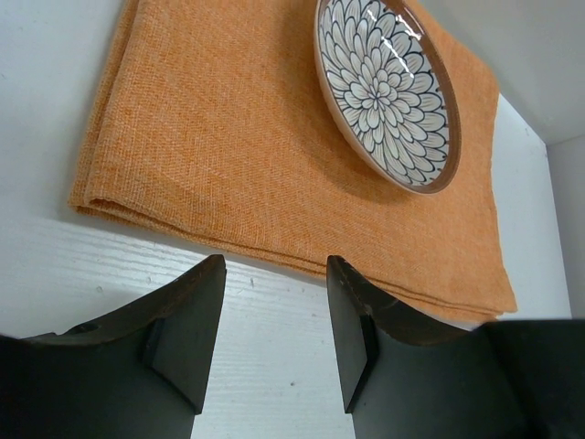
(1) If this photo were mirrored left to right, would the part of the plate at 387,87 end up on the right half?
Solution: No
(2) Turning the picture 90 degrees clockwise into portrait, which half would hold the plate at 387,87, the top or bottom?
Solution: Bottom
